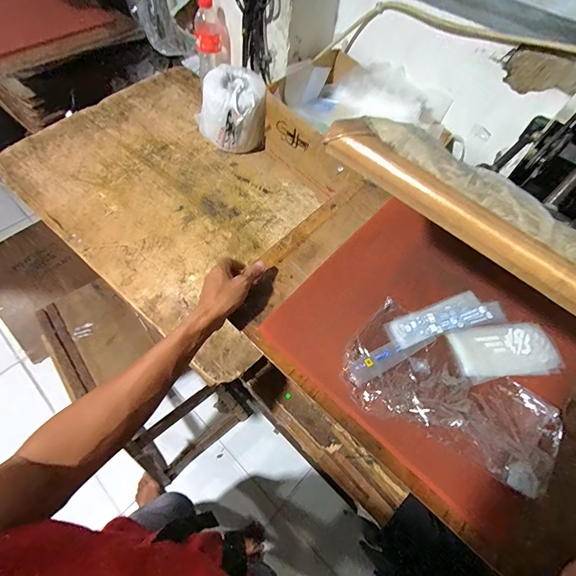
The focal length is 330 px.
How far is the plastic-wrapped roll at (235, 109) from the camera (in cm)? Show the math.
Edges: (230, 65), (230, 153)
Actual size ≈ 22.2 cm
Apparent size = 153 − 65 = 88 px
Distance from the camera = focal length × actual size ÷ apparent size = 330 × 22.2 ÷ 88 = 83.2 cm
